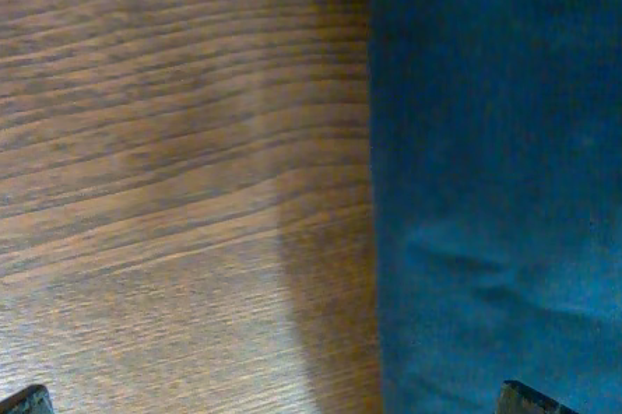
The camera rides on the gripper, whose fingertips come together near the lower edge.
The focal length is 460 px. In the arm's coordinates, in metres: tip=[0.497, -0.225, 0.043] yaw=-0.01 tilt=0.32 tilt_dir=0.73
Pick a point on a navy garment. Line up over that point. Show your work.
Navy garment: at (548, 94)
Spot straight below the gripper: (237, 318)
Offset right in the image ≈ 0.099 m
Offset up in the image ≈ 0.069 m
Image right, in the arm's axes = (cos(yaw), sin(yaw)) = (cos(-0.01), sin(-0.01)) = (1.000, -0.010)
Image up, in the arm's axes = (-sin(yaw), cos(yaw)) = (0.010, 1.000)
Move = offset right × image right + offset up × image up = 0.099 × (1.000, -0.010) + 0.069 × (0.010, 1.000) = (0.100, 0.068) m
Target = tip + move = (0.497, -0.225) + (0.100, 0.068) = (0.597, -0.157) m
Length of the move = √(0.100² + 0.068²) = 0.121 m
Lined up before moving (within 0.02 m)? 0.121 ≥ 0.02, so no
